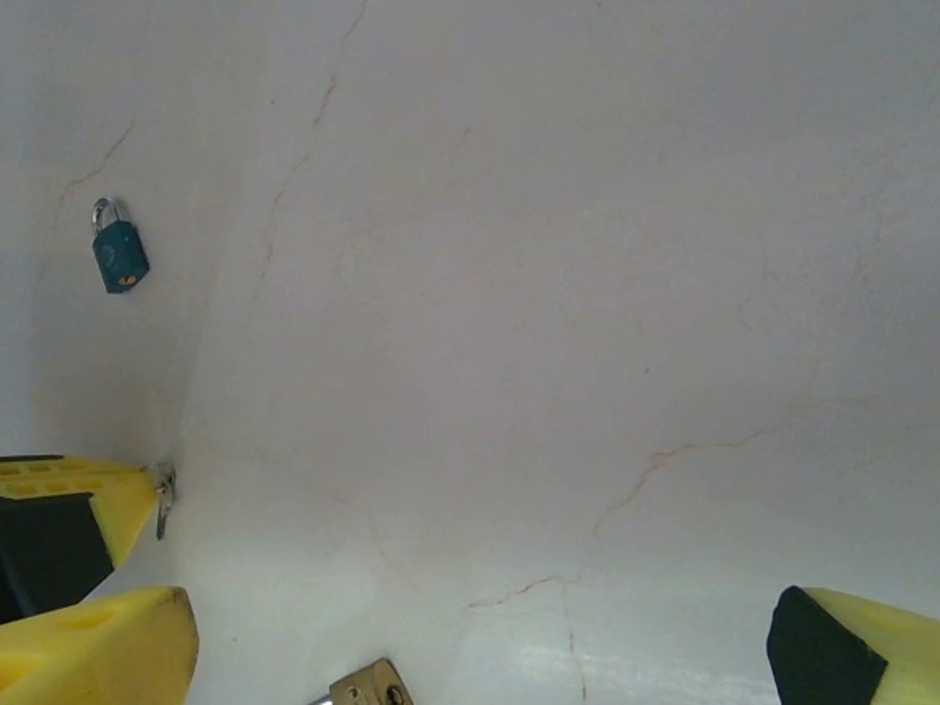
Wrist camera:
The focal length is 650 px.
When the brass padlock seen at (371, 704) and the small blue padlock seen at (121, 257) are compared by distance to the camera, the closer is the brass padlock.
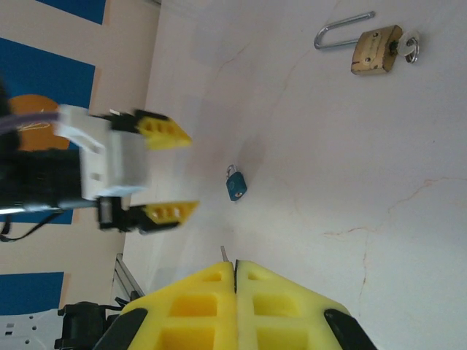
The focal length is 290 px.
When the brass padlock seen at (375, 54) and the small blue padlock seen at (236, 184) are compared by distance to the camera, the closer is the brass padlock.
